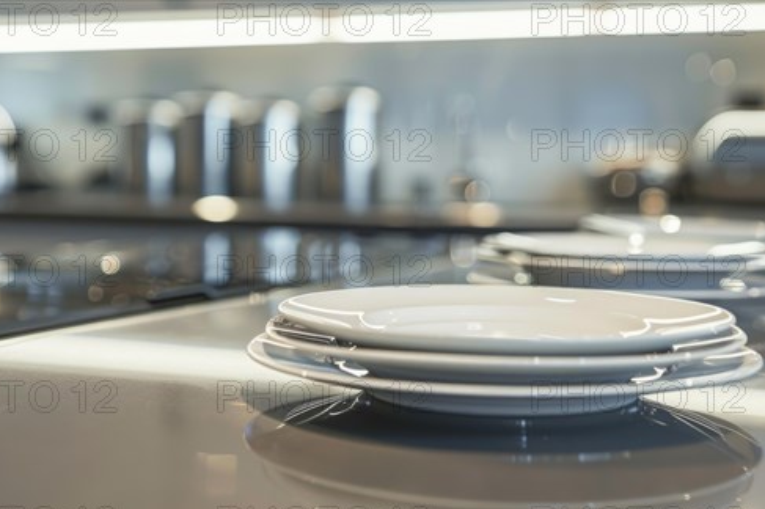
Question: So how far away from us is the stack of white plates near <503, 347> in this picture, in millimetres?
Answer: 870 mm.

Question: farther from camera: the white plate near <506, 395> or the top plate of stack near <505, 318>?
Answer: The top plate of stack.

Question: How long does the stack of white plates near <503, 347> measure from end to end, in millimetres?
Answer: 258 mm.

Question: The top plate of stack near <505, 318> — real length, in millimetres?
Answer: 253 mm.

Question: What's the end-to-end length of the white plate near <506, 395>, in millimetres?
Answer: 258 mm.

